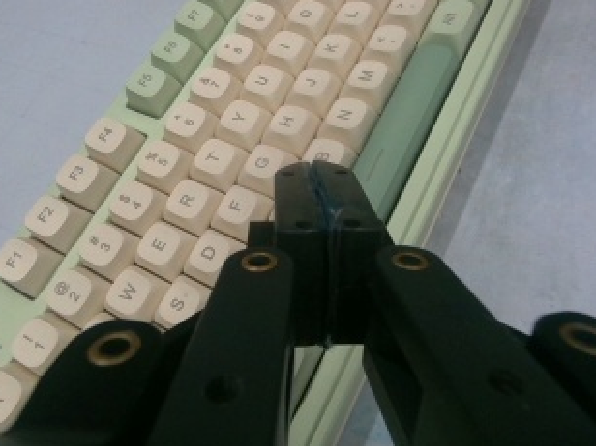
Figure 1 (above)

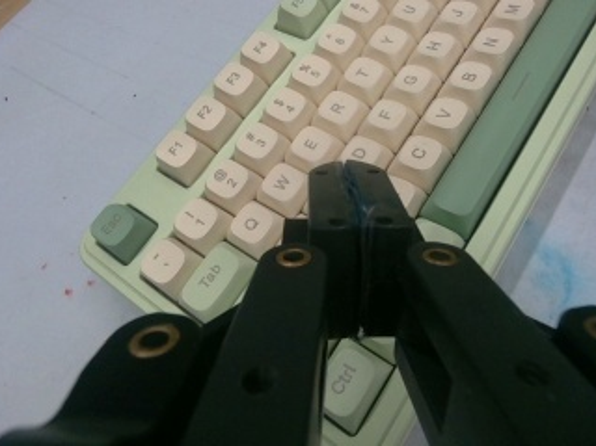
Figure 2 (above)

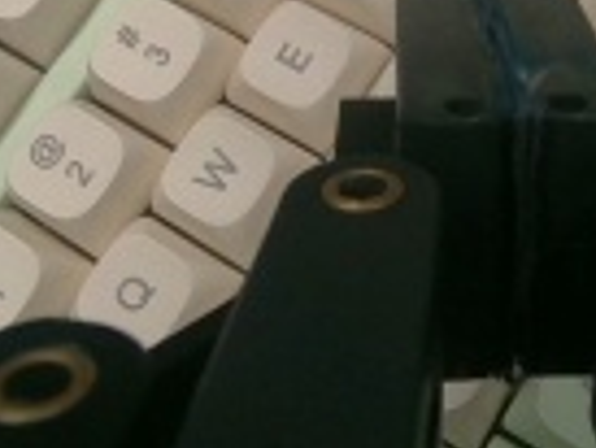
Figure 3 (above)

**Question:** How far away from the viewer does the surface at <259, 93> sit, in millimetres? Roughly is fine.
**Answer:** 130 millimeters

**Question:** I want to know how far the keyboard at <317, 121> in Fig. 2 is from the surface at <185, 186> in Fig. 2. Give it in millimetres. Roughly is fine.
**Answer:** 59 millimeters

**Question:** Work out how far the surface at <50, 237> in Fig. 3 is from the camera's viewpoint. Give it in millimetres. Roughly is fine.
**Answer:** 136 millimeters

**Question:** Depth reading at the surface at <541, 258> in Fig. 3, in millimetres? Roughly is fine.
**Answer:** 86 millimeters

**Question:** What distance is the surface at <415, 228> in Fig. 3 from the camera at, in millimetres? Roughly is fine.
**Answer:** 74 millimeters

